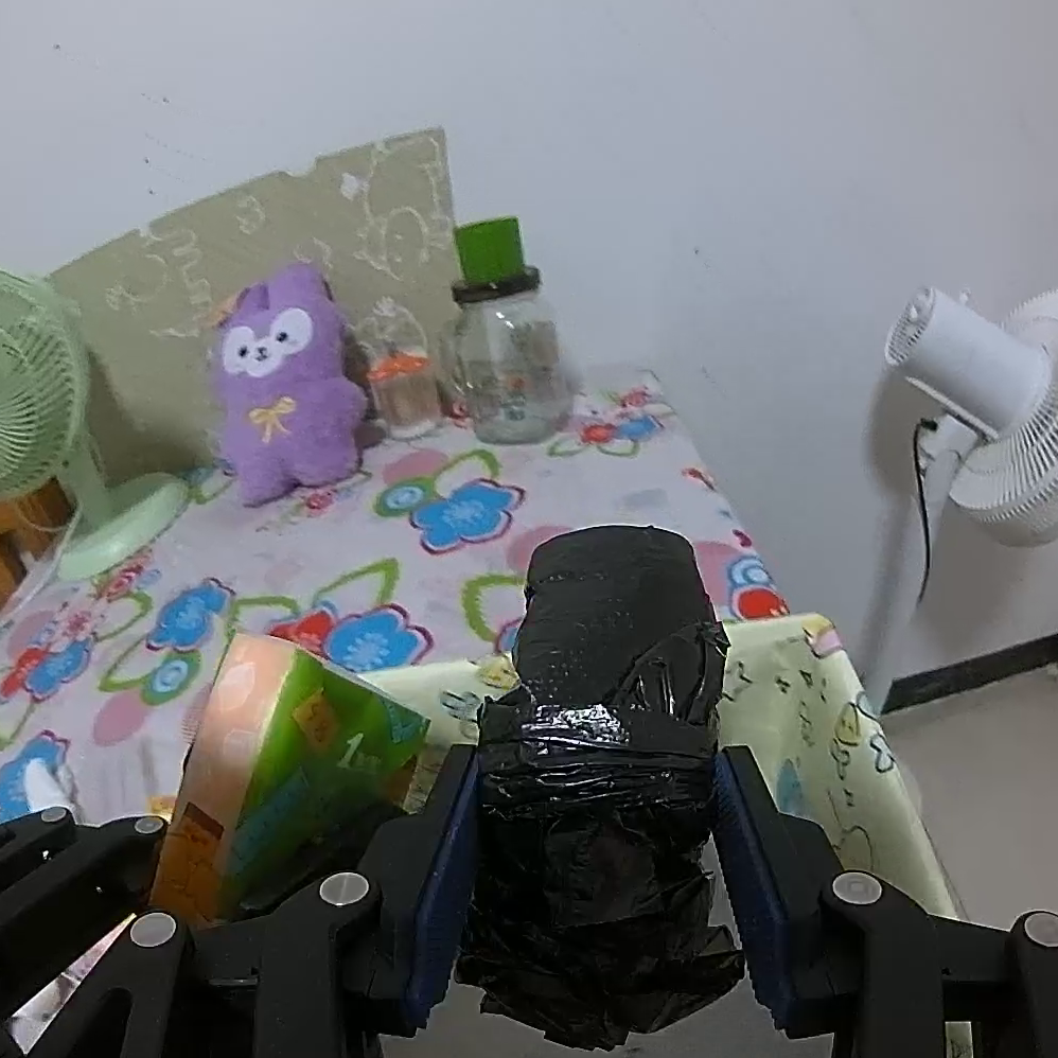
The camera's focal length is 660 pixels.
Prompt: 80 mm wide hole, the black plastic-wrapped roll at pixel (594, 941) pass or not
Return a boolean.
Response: true

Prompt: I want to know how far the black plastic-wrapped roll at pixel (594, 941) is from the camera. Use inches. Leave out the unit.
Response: 3.9

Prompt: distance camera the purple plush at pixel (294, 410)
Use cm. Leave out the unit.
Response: 49.8

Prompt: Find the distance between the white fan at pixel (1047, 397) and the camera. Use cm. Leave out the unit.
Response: 49.2

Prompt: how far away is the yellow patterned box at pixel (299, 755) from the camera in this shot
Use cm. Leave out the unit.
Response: 11.5

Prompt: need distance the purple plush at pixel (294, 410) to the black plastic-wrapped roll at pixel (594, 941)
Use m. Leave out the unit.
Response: 0.523

